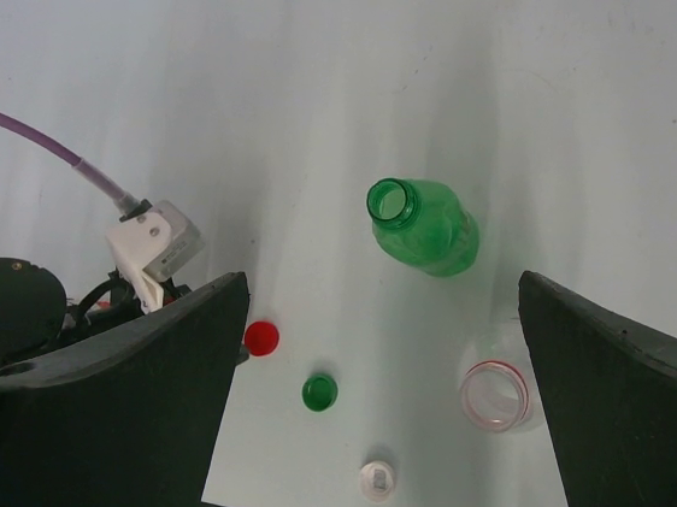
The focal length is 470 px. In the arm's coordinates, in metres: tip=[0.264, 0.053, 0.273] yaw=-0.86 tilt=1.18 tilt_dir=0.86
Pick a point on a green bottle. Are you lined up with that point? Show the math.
Green bottle: pixel (423, 227)
Where the gripper would land, going straight down: (493, 325)
Error right in the picture ≈ -0.020 m
Error up in the picture ≈ 0.050 m
Picture right, in the arm's axes = (cos(yaw), sin(yaw)) = (cos(-0.86), sin(-0.86)) = (0.652, -0.758)
Picture up, in the arm's axes = (-sin(yaw), cos(yaw)) = (0.758, 0.652)
Move = error right × picture right + error up × picture up = -0.020 × (0.652, -0.758) + 0.050 × (0.758, 0.652) = (0.025, 0.048) m
Target = tip + move = (0.264, 0.053) + (0.025, 0.048) = (0.289, 0.101) m
Distance to move = √(0.025² + 0.048²) = 0.054 m
Lined up (within 0.02 m)? 0.054 ≥ 0.02, so no
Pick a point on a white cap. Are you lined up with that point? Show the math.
White cap: pixel (377, 476)
Where the gripper would land, going straight down: (493, 325)
Error right in the picture ≈ -0.104 m
Error up in the picture ≈ -0.122 m
Picture right, in the arm's axes = (cos(yaw), sin(yaw)) = (cos(-0.86), sin(-0.86)) = (0.652, -0.758)
Picture up, in the arm's axes = (-sin(yaw), cos(yaw)) = (0.758, 0.652)
Move = error right × picture right + error up × picture up = -0.104 × (0.652, -0.758) + (-0.122) × (0.758, 0.652) = (-0.160, -0.001) m
Target = tip + move = (0.264, 0.053) + (-0.160, -0.001) = (0.104, 0.052) m
Distance to move = √((-0.160)² + (-0.001)²) = 0.160 m
Lined up (within 0.02 m)? 0.160 ≥ 0.02, so no
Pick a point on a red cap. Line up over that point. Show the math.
Red cap: pixel (263, 337)
Where the gripper would land, going straight down: (493, 325)
Error right in the picture ≈ -0.216 m
Error up in the picture ≈ -0.008 m
Picture right, in the arm's axes = (cos(yaw), sin(yaw)) = (cos(-0.86), sin(-0.86)) = (0.652, -0.758)
Picture up, in the arm's axes = (-sin(yaw), cos(yaw)) = (0.758, 0.652)
Move = error right × picture right + error up × picture up = -0.216 × (0.652, -0.758) + (-0.008) × (0.758, 0.652) = (-0.147, 0.159) m
Target = tip + move = (0.264, 0.053) + (-0.147, 0.159) = (0.117, 0.212) m
Distance to move = √((-0.147)² + 0.159²) = 0.217 m
Lined up already (within 0.02 m)? 0.217 ≥ 0.02, so no
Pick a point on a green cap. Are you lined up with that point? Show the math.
Green cap: pixel (319, 391)
Where the gripper would land, going straight down: (493, 325)
Error right in the picture ≈ -0.156 m
Error up in the picture ≈ -0.056 m
Picture right, in the arm's axes = (cos(yaw), sin(yaw)) = (cos(-0.86), sin(-0.86)) = (0.652, -0.758)
Picture up, in the arm's axes = (-sin(yaw), cos(yaw)) = (0.758, 0.652)
Move = error right × picture right + error up × picture up = -0.156 × (0.652, -0.758) + (-0.056) × (0.758, 0.652) = (-0.144, 0.082) m
Target = tip + move = (0.264, 0.053) + (-0.144, 0.082) = (0.120, 0.135) m
Distance to move = √((-0.144)² + 0.082²) = 0.166 m
Lined up (within 0.02 m)? 0.166 ≥ 0.02, so no
